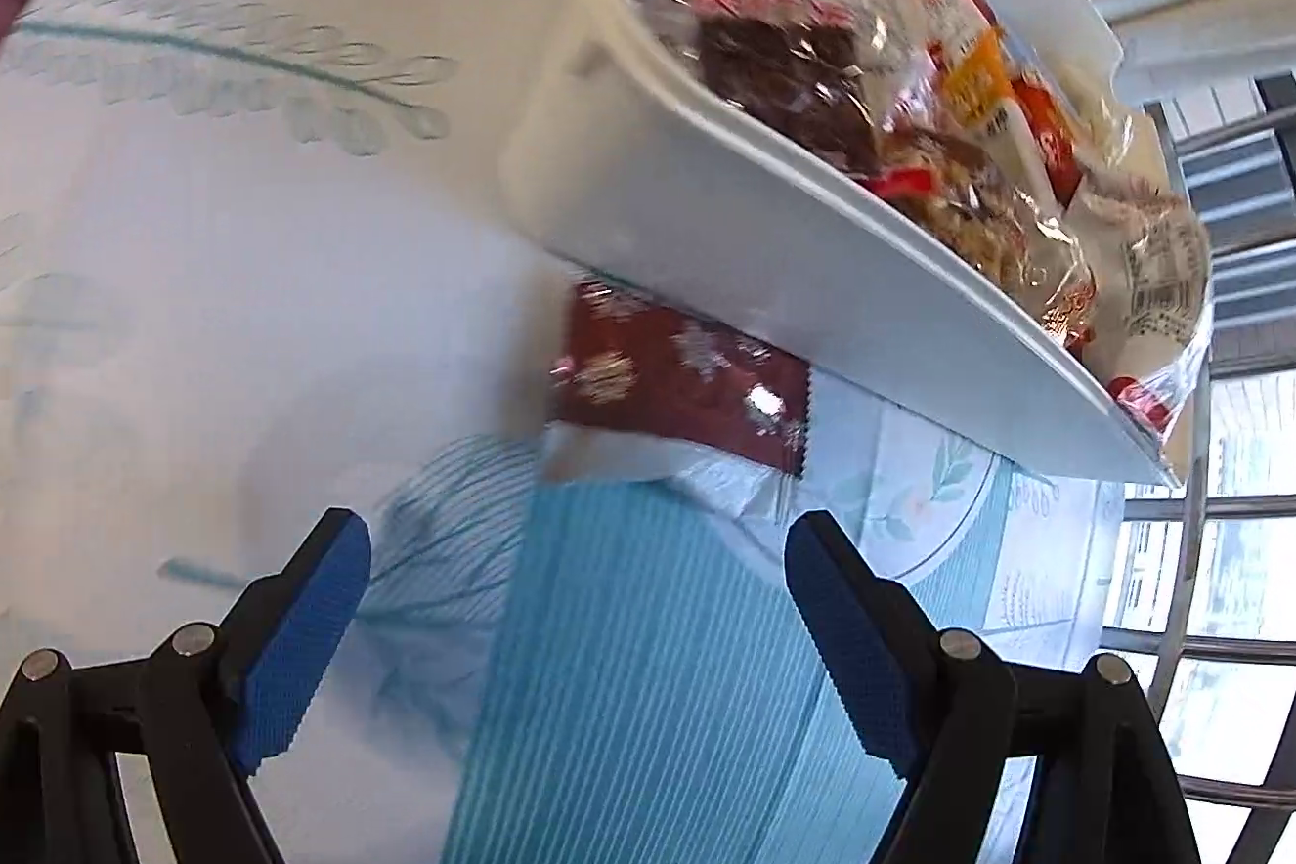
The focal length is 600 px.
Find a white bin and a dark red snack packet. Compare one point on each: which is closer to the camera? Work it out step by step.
White bin: pixel (631, 170), depth: about 9.5 cm
Dark red snack packet: pixel (653, 368), depth: about 14.8 cm
Comparison: 9.5 < 14.8
Answer: white bin
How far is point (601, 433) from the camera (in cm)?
14.6
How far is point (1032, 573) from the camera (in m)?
0.232
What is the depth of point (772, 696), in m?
0.165
